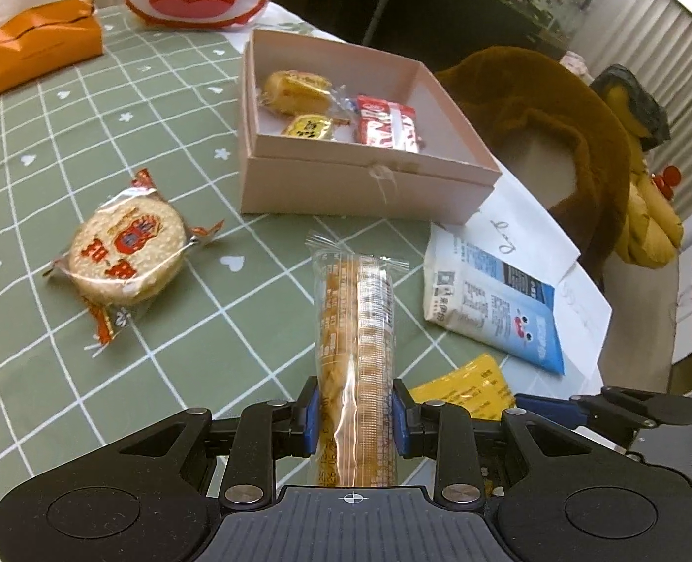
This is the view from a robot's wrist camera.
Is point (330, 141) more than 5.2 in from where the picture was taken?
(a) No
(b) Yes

b

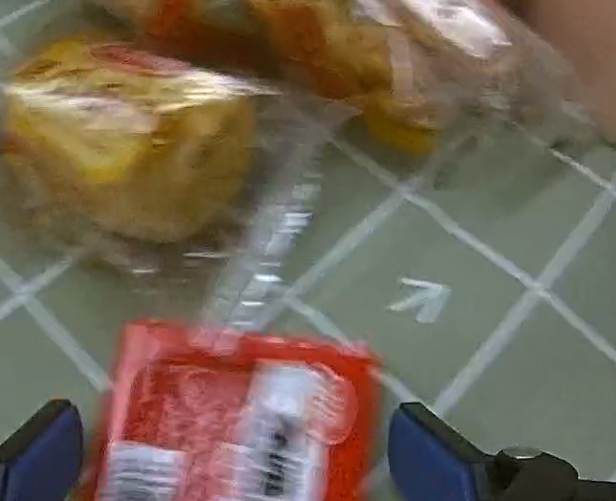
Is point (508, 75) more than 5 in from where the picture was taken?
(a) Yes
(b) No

a

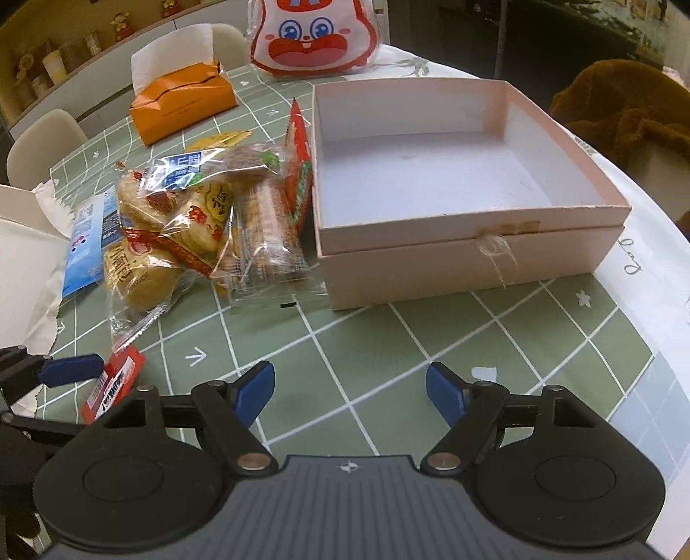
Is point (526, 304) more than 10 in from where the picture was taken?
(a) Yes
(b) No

b

